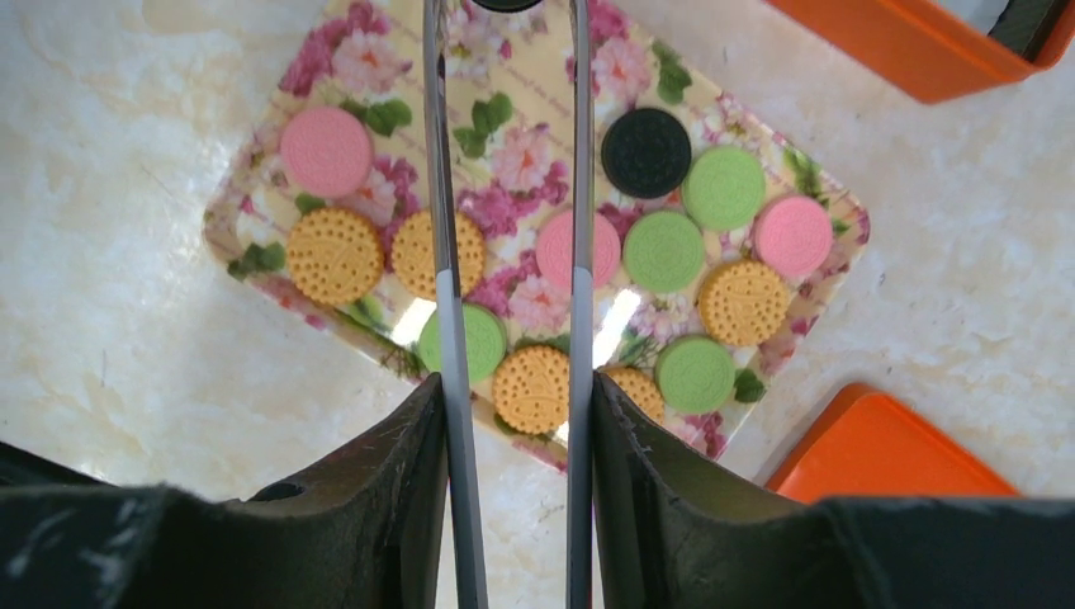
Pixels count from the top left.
distance camera to the tray seen at (x=520, y=159) (centimetres): 28
the cookie seen at (x=663, y=250) to the tray seen at (x=520, y=159) straight line (centimetres): 9
width of the cookie seen at (x=663, y=250) in scene (centimetres): 4
